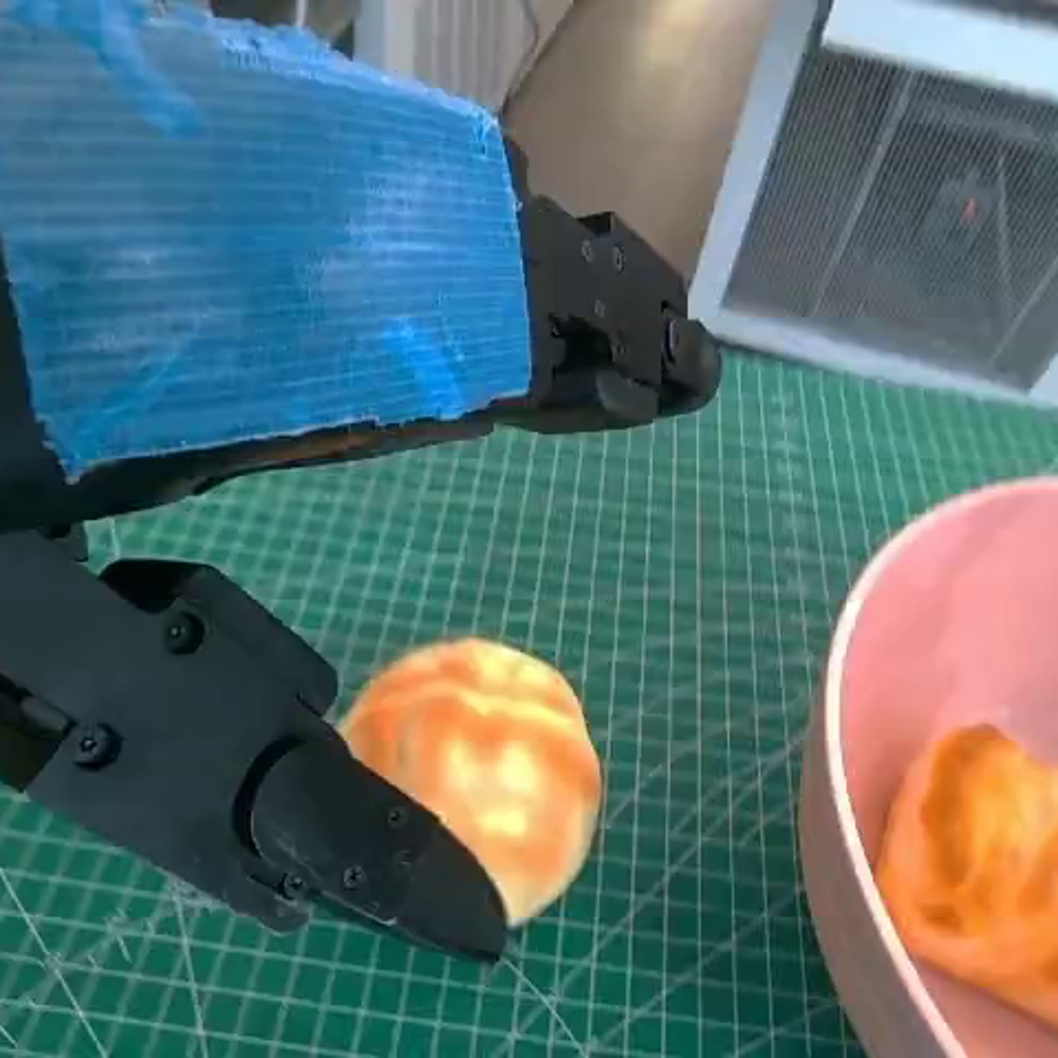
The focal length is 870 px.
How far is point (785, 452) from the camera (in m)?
0.364
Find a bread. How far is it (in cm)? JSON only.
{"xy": [472, 726], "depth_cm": 21.3}
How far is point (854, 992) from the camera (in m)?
0.170
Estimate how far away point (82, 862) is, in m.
0.230
